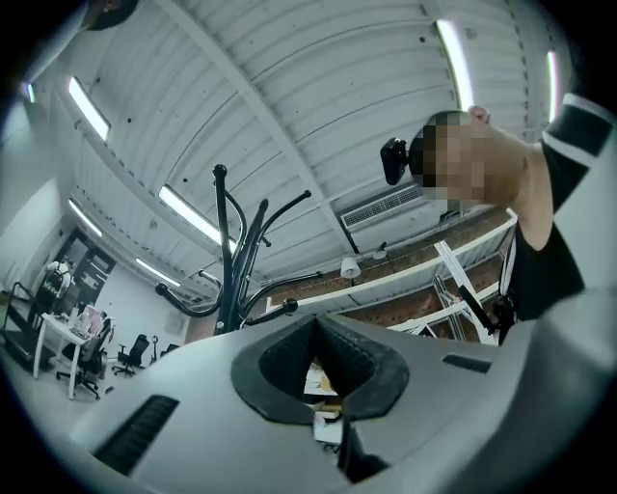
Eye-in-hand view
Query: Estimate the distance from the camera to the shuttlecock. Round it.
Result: Not in view
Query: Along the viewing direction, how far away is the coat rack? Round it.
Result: 0.2 m
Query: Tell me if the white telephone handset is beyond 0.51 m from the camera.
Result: No white telephone handset in this image
